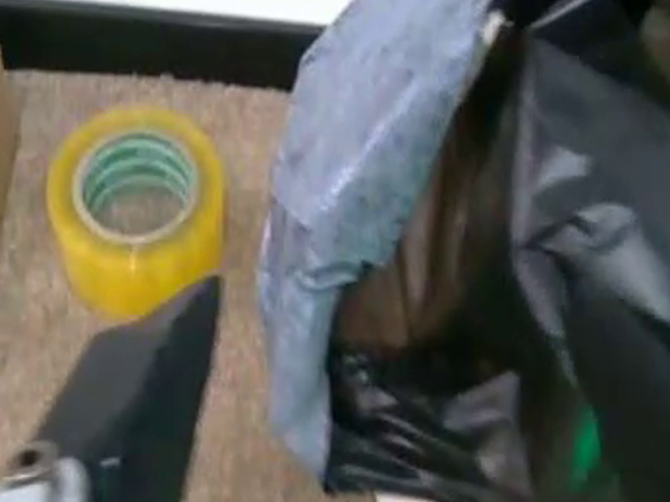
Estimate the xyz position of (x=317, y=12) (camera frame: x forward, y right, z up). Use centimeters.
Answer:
(54.7, -1.4, 15.1)

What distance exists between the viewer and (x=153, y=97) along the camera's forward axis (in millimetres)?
554

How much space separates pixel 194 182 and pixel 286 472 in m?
0.17

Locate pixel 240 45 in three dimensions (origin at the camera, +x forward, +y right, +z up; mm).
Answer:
(557, -81, 133)

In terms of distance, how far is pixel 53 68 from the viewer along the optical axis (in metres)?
0.55

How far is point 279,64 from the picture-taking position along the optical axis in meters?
0.57

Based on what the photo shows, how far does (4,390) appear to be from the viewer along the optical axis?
403 millimetres

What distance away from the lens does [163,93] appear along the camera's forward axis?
0.56 m

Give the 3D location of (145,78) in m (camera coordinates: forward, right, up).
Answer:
(0.564, -0.166, 0.113)

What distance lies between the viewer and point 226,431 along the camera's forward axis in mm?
413

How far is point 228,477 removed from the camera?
0.40m

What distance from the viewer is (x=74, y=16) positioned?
1.743 ft

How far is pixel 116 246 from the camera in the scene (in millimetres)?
419
